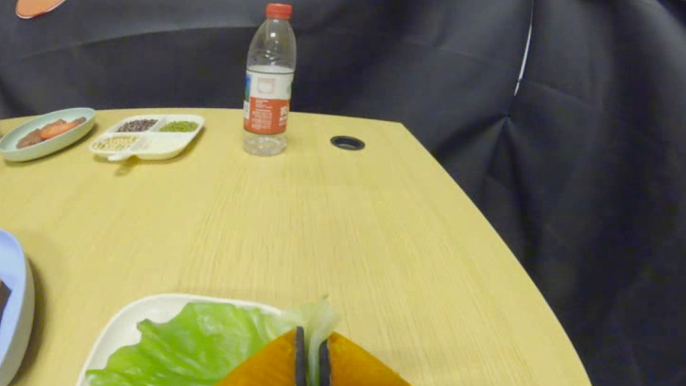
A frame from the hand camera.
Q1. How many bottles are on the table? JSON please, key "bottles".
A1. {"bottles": 1}

Q2. Roughly how far is the white tray at <115, 338> from the wooden table at <327, 231> in the actual scene, in cm? Leave out the unit.
A2. 21.7

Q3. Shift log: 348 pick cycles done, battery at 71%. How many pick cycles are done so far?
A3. 348 pick cycles are done so far.

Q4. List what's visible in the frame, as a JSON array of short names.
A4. ["wooden table", "plastic bottle with red cap", "divided white dish", "light green plate", "light blue dish", "white plate", "green lettuce leaf", "orange gripper fingers", "black cloth backdrop"]

Q5. Of the two, the white tray at <115, 338> and the wooden table at <327, 231>, which is closest to the camera?
A5. white tray

Q6. Please tell me the depth of pixel <99, 216> as seen from the camera. In cm, please. Leave out the unit.
A6. 23.5

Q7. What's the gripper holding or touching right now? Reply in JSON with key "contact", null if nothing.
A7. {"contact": "lettuce leaf"}

Q8. How far off is pixel <281, 134> from whoever took this picture, in cm? Leave out the unit.
A8. 42.2

